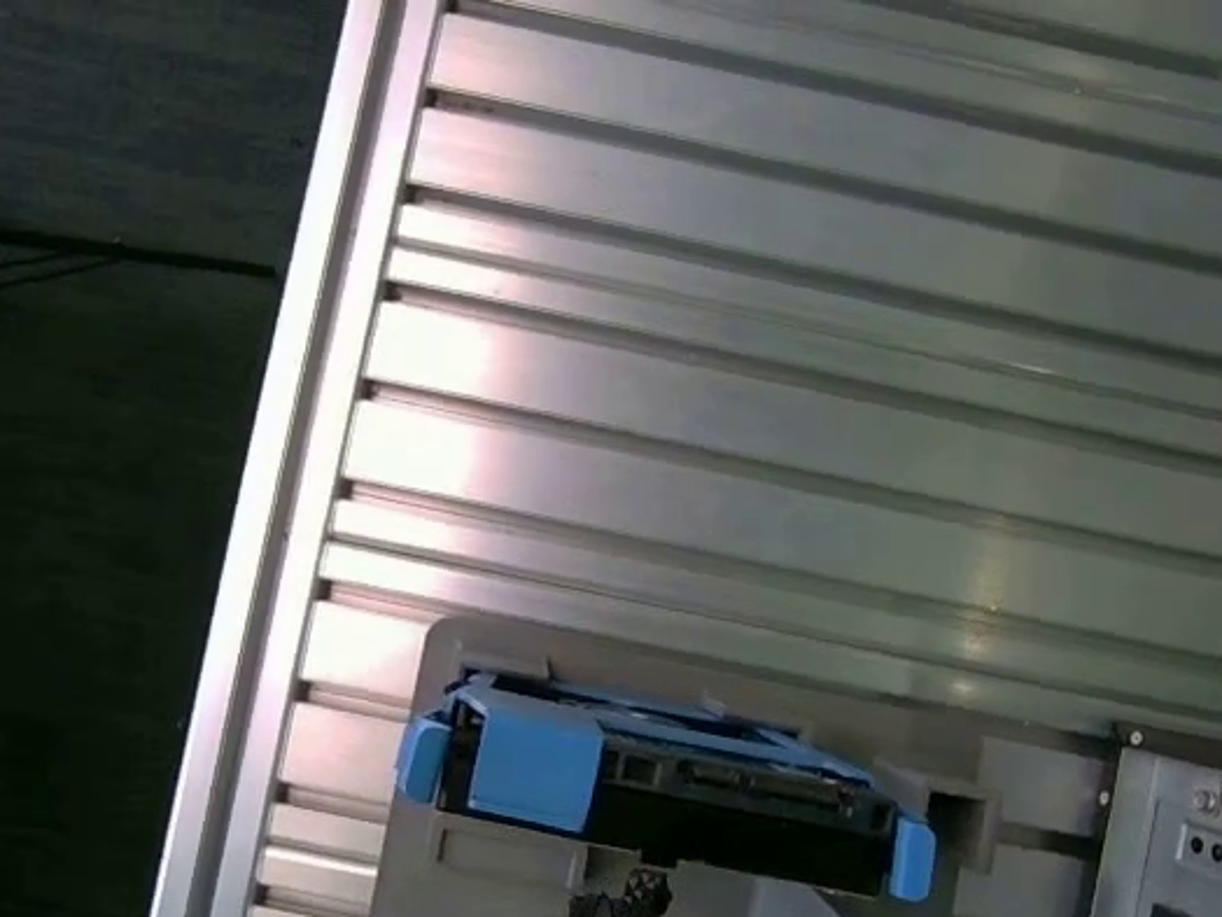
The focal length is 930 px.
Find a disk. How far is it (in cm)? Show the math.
Location: (675, 782)
Endpoints: (408, 729), (932, 844)
Size in the image = √((932 - 408)² + (844 - 729)²) = 536 px
Physical size ≈ 11.3 cm
Depth = focal length · physical size / size in the image = 930 · 11.3 / 536 = 19.6 cm
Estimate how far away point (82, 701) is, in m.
1.14
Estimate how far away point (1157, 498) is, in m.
0.36
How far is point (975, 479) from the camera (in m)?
0.36
